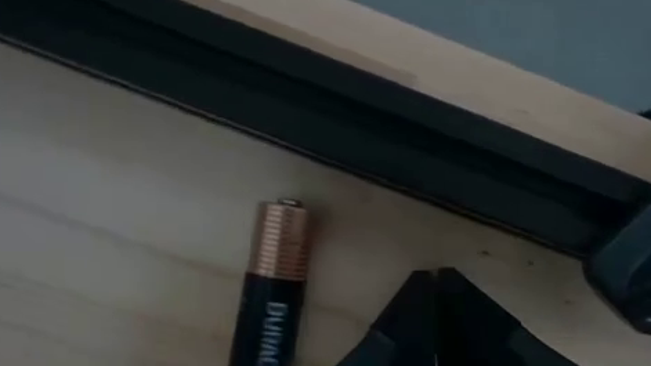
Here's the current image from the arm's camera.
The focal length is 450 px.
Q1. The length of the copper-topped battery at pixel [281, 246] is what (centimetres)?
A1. around 1.9 centimetres

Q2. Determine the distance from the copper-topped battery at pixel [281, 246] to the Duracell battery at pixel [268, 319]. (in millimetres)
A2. around 17 millimetres

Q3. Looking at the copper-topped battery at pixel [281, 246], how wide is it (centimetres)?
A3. around 1.3 centimetres

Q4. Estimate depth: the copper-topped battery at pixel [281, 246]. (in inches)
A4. around 4.1 inches

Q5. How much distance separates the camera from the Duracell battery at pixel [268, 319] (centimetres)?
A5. around 10.3 centimetres

